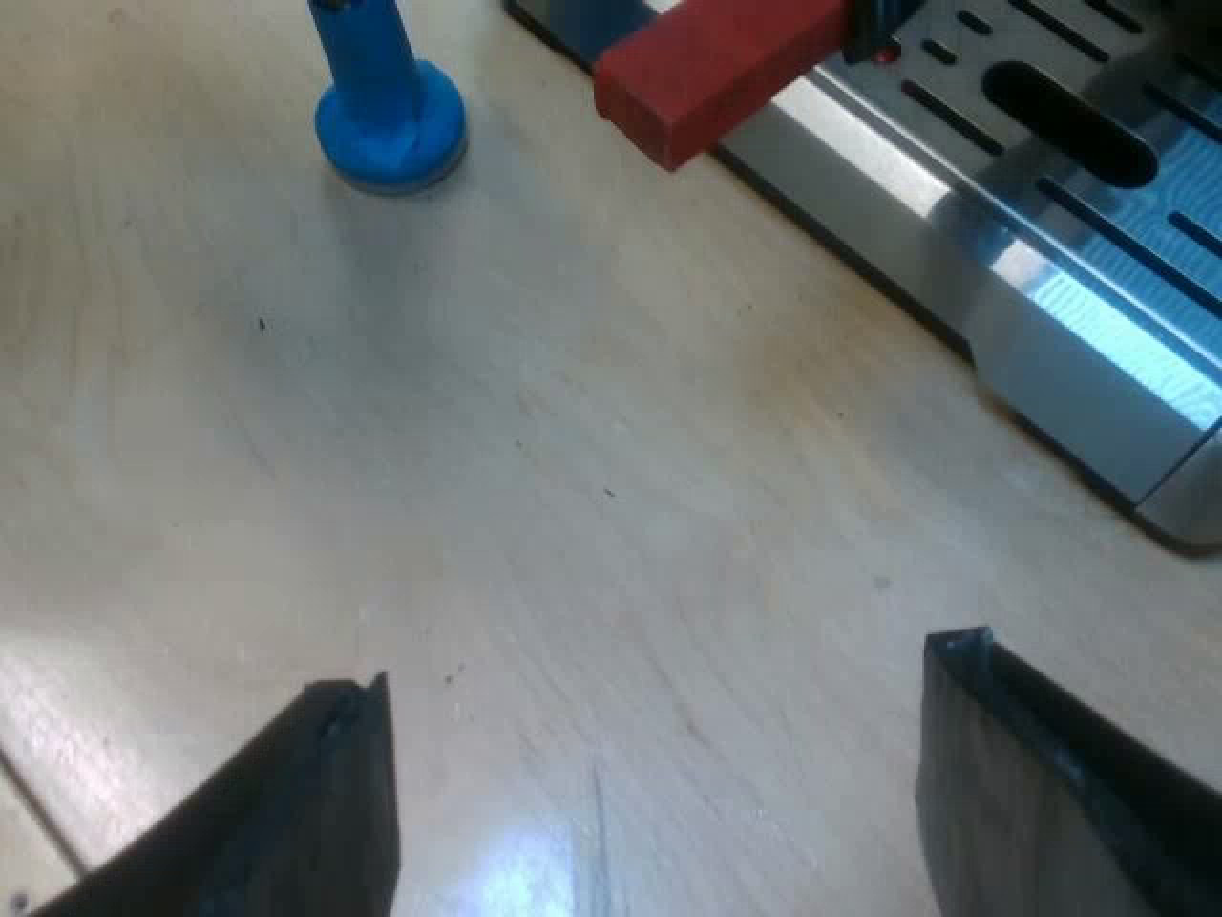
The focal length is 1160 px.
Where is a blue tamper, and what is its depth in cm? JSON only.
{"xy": [388, 106], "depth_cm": 38.6}
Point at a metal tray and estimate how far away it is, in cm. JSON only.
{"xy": [1041, 287], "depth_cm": 31.8}
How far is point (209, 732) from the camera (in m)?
0.335
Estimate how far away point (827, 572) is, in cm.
34.6
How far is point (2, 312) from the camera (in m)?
0.396
